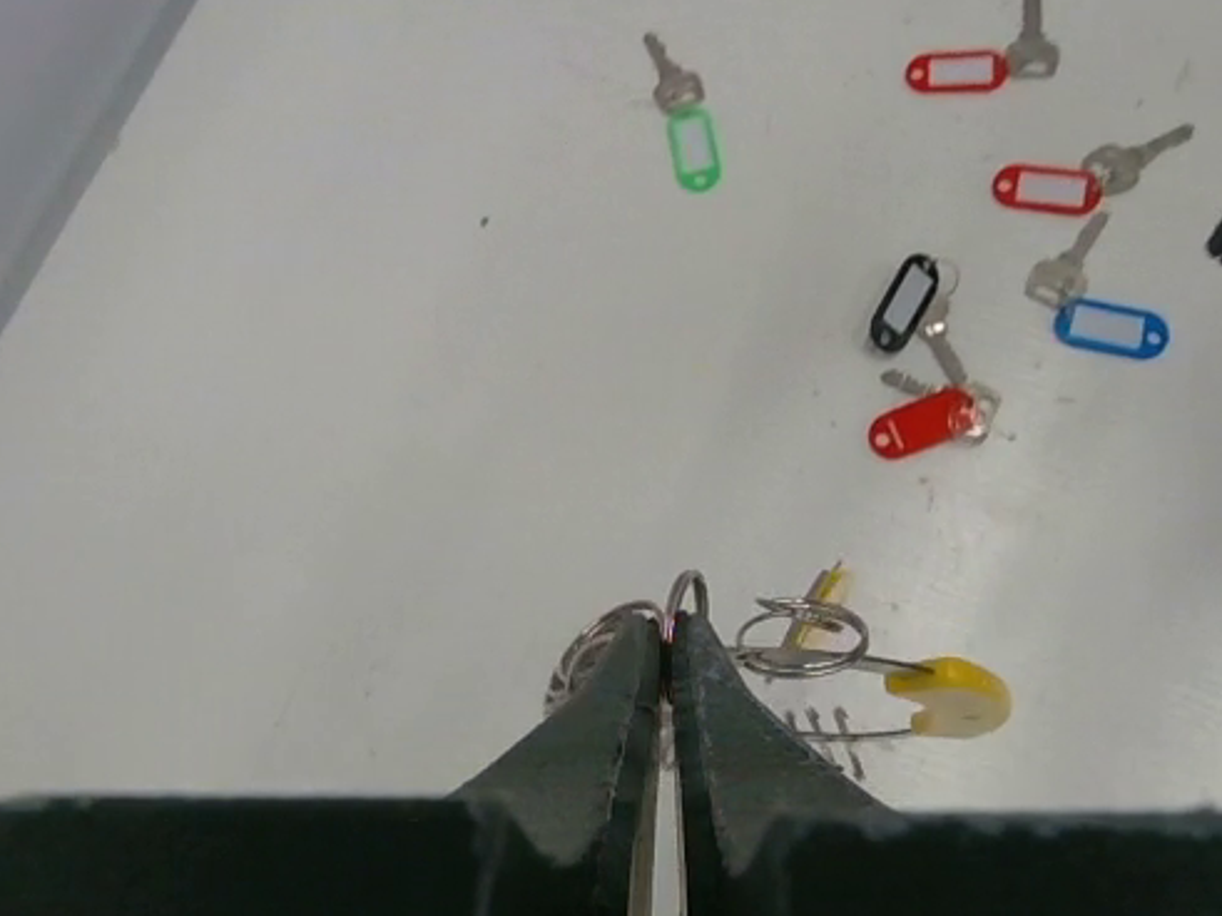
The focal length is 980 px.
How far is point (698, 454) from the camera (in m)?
0.449
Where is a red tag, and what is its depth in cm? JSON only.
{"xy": [1039, 190], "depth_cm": 45.4}
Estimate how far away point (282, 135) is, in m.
0.533
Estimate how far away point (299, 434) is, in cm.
48.4
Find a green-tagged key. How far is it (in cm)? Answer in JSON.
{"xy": [690, 135], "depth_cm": 49.1}
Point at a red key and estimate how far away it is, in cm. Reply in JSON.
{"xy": [939, 416], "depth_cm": 43.1}
